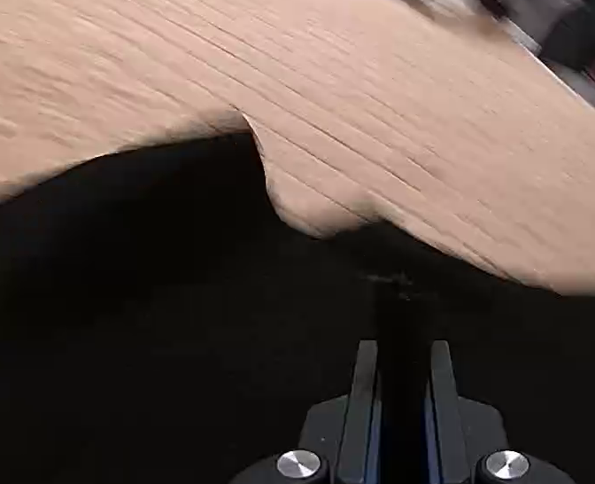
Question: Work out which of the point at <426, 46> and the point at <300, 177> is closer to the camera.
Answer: the point at <300, 177>

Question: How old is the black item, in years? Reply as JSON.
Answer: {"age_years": null, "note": "The photo can't show its age."}

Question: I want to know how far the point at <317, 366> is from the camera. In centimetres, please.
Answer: 20.0 cm

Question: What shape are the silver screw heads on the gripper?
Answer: Round, like discs.

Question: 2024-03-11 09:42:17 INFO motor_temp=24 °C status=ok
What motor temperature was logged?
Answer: 24 °C

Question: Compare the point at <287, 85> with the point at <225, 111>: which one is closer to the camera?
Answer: the point at <225, 111>

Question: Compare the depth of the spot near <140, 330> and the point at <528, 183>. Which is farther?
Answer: the point at <528, 183>

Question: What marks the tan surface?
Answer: It has thin, dark, roughly parallel lines like wood grain or plank seams.

